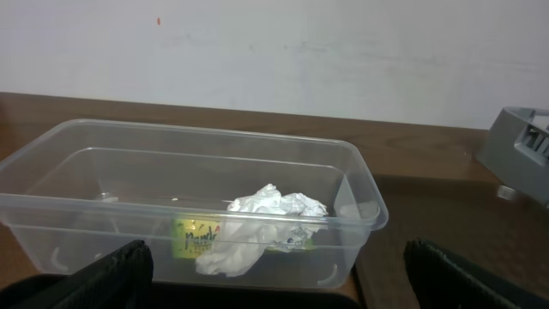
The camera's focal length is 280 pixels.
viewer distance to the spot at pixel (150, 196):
34.9cm.
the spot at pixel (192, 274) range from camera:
25.3cm.
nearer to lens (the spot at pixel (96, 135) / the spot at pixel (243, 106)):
The spot at pixel (96, 135).
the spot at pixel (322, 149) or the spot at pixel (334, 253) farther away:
The spot at pixel (322, 149).
